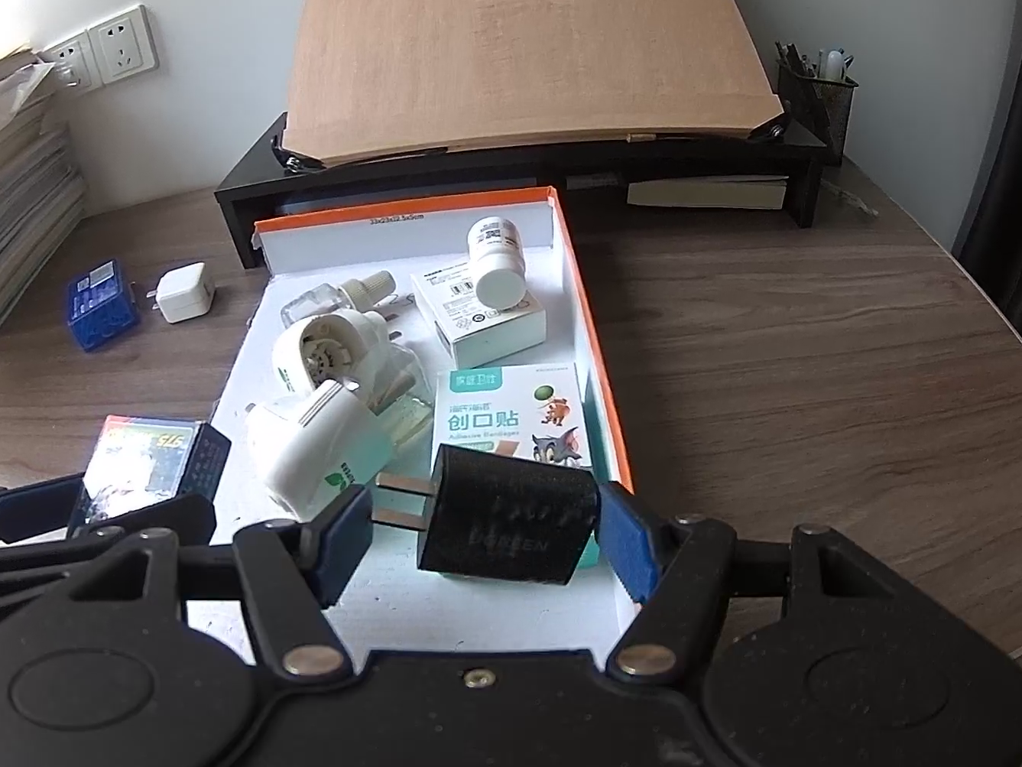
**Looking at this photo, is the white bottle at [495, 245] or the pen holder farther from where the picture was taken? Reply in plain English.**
Of the white bottle at [495, 245] and the pen holder, the one with the larger depth is the pen holder.

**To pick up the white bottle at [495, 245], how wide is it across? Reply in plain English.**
The real-world width of the white bottle at [495, 245] is close to 3.0 cm.

